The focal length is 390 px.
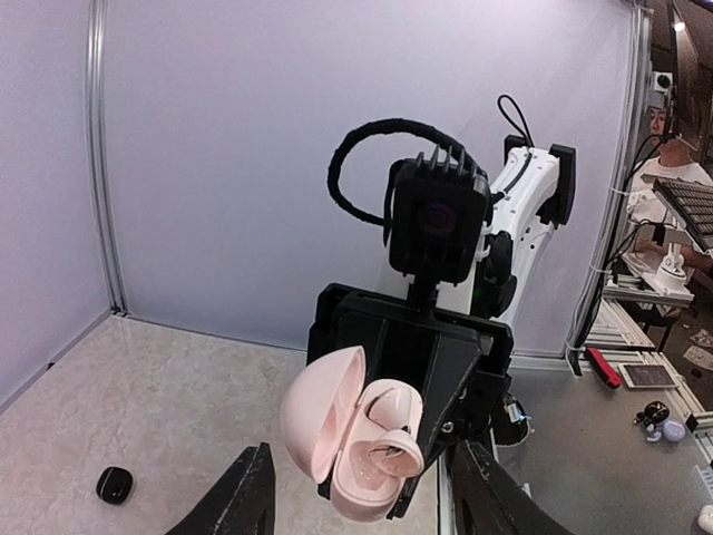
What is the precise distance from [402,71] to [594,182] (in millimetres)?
388

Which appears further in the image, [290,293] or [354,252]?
[290,293]

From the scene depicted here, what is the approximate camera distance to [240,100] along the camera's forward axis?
0.63 metres

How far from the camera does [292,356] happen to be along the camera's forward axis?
710mm

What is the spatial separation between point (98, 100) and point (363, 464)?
854mm

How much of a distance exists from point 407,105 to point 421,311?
19.95 inches

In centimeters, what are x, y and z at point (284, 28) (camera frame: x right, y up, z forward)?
(-12.3, 40.2, 57.0)

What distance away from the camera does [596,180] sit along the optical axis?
605 millimetres

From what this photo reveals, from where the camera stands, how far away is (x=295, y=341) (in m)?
0.81

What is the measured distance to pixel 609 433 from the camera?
0.53 m

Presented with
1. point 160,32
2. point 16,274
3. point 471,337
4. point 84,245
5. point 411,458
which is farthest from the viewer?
point 84,245

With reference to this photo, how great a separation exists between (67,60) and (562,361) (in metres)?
1.16

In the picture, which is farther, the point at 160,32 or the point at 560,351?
the point at 560,351

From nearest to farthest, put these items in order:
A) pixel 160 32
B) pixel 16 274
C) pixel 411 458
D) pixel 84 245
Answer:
1. pixel 411 458
2. pixel 16 274
3. pixel 160 32
4. pixel 84 245

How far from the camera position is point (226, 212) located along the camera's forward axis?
71.2 centimetres

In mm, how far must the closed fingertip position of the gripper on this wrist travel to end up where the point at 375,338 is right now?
79

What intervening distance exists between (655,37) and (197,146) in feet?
2.80

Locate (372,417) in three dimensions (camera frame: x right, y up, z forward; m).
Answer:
(0.005, -0.046, 0.116)

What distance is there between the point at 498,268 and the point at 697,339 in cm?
329.3

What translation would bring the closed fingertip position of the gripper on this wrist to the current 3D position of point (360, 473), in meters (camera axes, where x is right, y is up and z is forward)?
(-0.001, -0.011, 0.013)

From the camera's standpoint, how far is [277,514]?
409mm

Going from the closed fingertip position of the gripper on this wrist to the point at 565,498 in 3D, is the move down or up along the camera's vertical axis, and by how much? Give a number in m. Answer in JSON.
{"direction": "down", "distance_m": 0.266}

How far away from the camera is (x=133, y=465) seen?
434mm

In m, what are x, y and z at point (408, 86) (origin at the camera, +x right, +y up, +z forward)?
(0.082, 0.294, 0.590)

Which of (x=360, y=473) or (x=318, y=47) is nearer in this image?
(x=360, y=473)

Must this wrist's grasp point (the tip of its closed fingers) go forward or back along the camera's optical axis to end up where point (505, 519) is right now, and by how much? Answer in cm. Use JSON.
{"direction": "back", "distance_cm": 3.6}

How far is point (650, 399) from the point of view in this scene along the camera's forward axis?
599 millimetres
